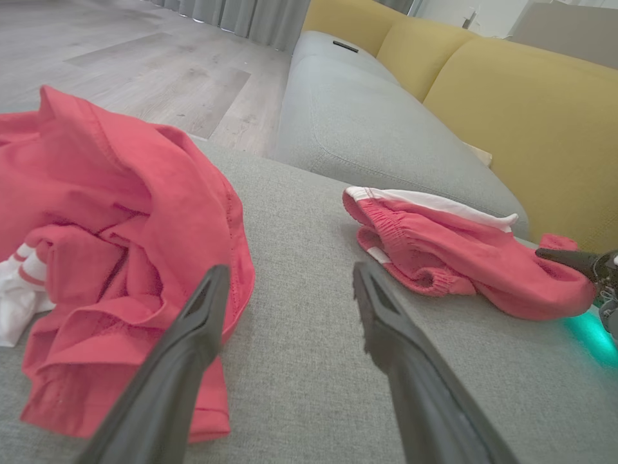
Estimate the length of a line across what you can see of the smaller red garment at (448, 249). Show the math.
True span ≈ 22.0 cm
Opposite edges: (360, 228), (592, 284)
Span in the image = sqrt((592 - 360)^2 + (284 - 228)^2) = 239 px
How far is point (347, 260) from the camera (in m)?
0.266
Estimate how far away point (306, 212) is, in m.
0.306
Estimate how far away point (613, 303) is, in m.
0.267
